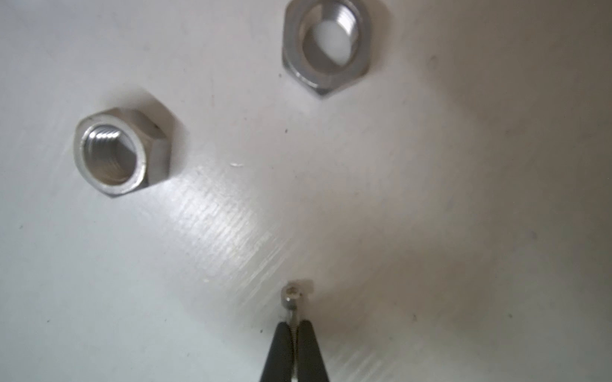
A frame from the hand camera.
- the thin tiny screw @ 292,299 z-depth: 9.4 centimeters
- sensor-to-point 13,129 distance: 8.2 centimeters
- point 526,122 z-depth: 8.0 centimeters
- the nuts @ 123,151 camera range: 8.2 centimeters
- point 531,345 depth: 9.7 centimeters
